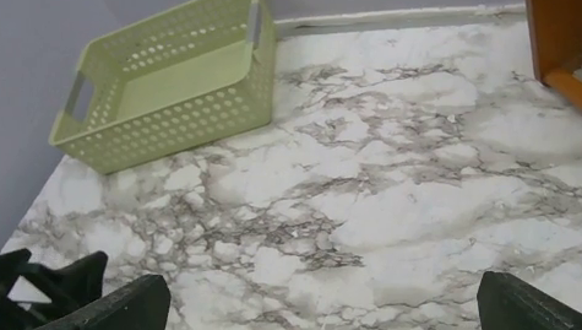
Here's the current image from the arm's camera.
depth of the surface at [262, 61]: 0.671 m
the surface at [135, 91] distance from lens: 0.864 m
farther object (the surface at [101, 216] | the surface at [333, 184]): The surface at [101, 216]
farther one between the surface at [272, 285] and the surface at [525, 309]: The surface at [272, 285]
